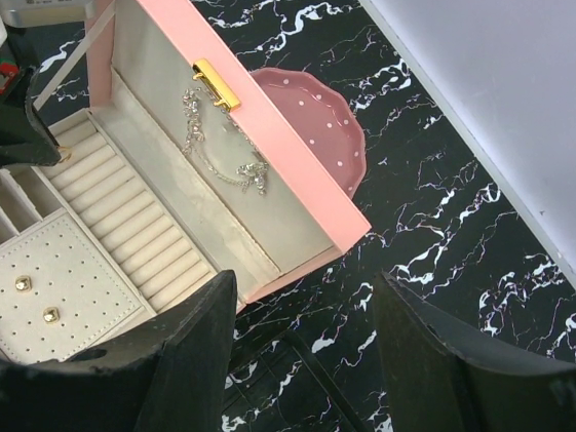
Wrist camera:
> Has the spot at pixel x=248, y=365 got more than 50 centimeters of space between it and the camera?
Nope
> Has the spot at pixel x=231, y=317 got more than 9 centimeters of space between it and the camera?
Yep
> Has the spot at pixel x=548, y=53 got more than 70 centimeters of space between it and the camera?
Nope
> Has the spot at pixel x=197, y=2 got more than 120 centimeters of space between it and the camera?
Nope
